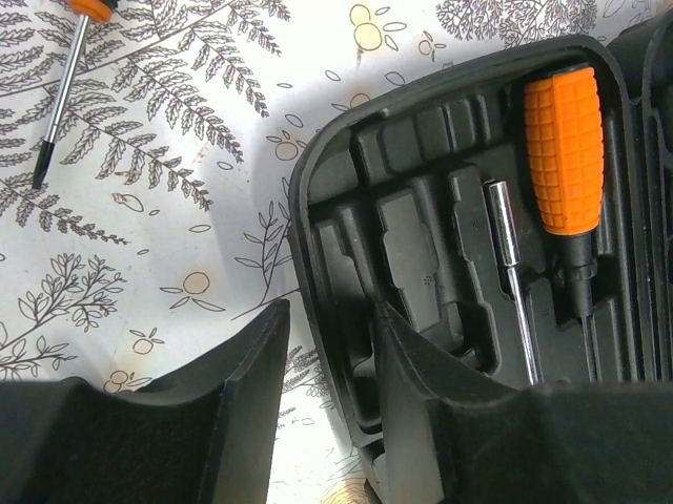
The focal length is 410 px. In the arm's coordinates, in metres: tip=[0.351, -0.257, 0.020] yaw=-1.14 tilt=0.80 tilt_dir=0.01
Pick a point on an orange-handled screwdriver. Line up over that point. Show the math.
Orange-handled screwdriver: pixel (564, 123)
Spot straight below the gripper: (328, 308)
Offset right in the image ≈ 0.083 m
Offset up in the image ≈ 0.068 m
Image right, in the arm's axes = (cos(yaw), sin(yaw)) = (cos(-1.14), sin(-1.14)) = (0.418, -0.909)
Image up, in the arm's axes = (-sin(yaw), cos(yaw)) = (0.909, 0.418)
Move = offset right * image right + offset up * image up = 0.083 * (0.418, -0.909) + 0.068 * (0.909, 0.418) = (0.097, -0.047) m
Target = tip + move = (0.351, -0.257) + (0.097, -0.047) = (0.448, -0.304) m
Length of the move = sqrt(0.097^2 + (-0.047)^2) = 0.108 m
Lined up to begin with (within 0.02 m)? 0.108 >= 0.02, so no
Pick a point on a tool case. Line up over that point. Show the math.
Tool case: pixel (391, 228)
Spot straight below the gripper: (328, 308)
Offset right in the image ≈ 0.016 m
Offset up in the image ≈ 0.030 m
Image right, in the arm's axes = (cos(yaw), sin(yaw)) = (cos(-1.14), sin(-1.14)) = (0.418, -0.909)
Image up, in the arm's axes = (-sin(yaw), cos(yaw)) = (0.909, 0.418)
Move = offset right * image right + offset up * image up = 0.016 * (0.418, -0.909) + 0.030 * (0.909, 0.418) = (0.034, -0.002) m
Target = tip + move = (0.351, -0.257) + (0.034, -0.002) = (0.385, -0.259) m
Length of the move = sqrt(0.034^2 + (-0.002)^2) = 0.034 m
Lined up to begin with (within 0.02 m)? 0.034 >= 0.02, so no
